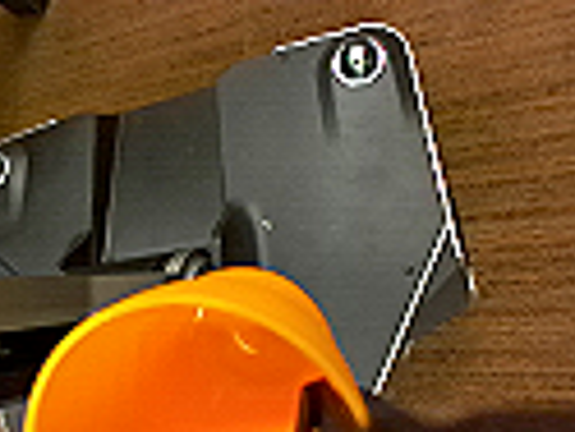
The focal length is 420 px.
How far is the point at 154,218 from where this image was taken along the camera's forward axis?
0.539 m

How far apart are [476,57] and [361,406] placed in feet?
2.169

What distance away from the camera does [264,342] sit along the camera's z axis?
0.154 metres

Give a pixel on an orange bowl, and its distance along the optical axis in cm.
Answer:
(172, 360), 15.1 cm

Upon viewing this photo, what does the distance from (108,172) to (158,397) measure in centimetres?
49.1

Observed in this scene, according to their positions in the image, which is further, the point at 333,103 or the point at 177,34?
the point at 177,34

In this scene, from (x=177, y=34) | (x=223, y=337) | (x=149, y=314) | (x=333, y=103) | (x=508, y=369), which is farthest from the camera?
(x=177, y=34)

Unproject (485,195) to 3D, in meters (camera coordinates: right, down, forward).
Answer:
(0.268, -0.028, 0.576)

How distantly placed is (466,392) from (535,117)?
1.325 ft

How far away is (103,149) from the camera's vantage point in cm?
57.4

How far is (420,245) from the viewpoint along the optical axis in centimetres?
40.0

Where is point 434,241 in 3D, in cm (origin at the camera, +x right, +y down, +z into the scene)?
(13.8, 2.4, 39.8)

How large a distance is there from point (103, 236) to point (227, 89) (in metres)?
0.253

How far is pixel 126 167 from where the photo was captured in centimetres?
58.2

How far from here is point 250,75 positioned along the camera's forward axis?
0.504 meters

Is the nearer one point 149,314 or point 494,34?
point 149,314

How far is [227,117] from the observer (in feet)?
1.640

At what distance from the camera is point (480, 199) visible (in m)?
0.571
